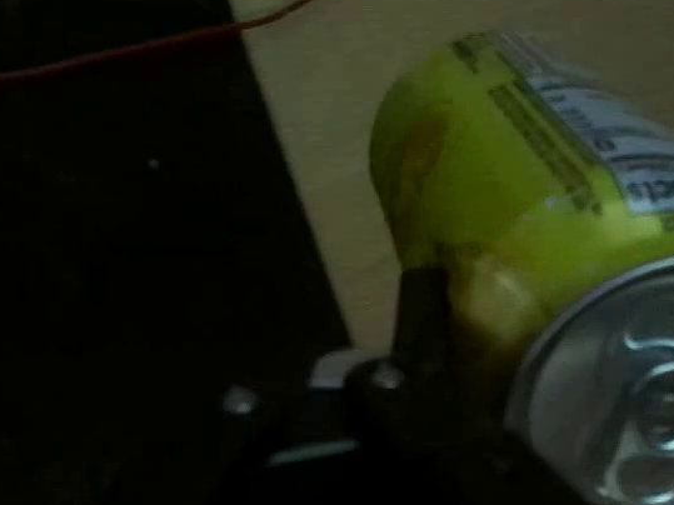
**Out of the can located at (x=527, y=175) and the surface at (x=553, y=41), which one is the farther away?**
the surface at (x=553, y=41)

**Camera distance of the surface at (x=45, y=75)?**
approximately 42.4 cm

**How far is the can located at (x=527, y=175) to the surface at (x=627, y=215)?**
approximately 2.3 cm

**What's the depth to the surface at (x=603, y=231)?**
approximately 13.5 cm

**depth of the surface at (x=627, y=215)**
approximately 13.6 cm

